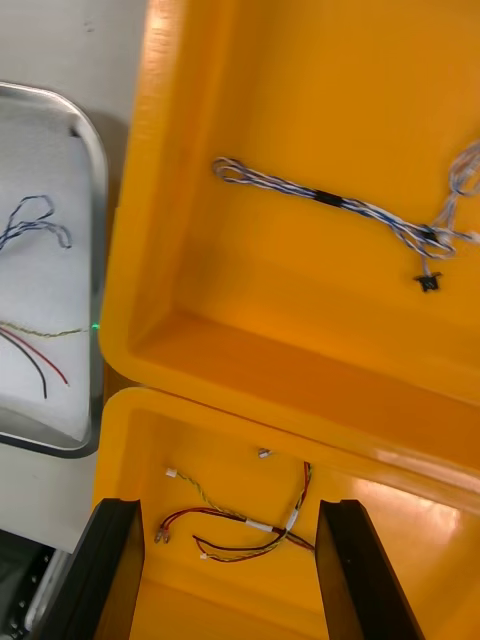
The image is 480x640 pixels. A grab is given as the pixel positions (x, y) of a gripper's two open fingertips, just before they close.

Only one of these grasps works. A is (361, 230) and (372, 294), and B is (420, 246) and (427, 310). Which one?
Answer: B

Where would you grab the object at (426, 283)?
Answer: [[427, 254], [429, 302]]

